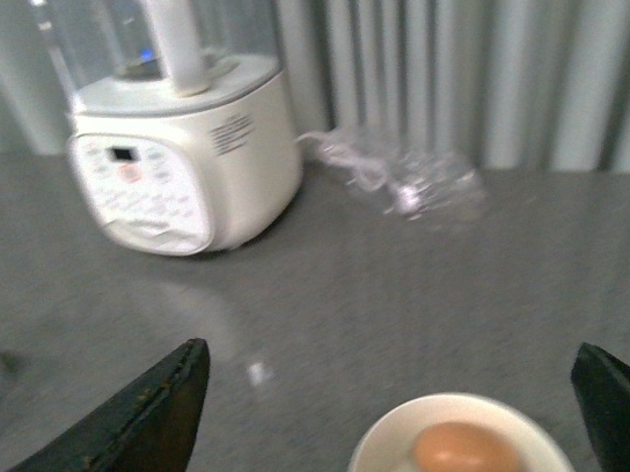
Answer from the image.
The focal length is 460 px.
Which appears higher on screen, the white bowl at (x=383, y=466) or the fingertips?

In the photo, the fingertips appear higher than the white bowl at (x=383, y=466).

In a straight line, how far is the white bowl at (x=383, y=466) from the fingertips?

Something like 202 mm.

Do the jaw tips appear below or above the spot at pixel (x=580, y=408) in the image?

The jaw tips appear above the spot at pixel (x=580, y=408) in the image.

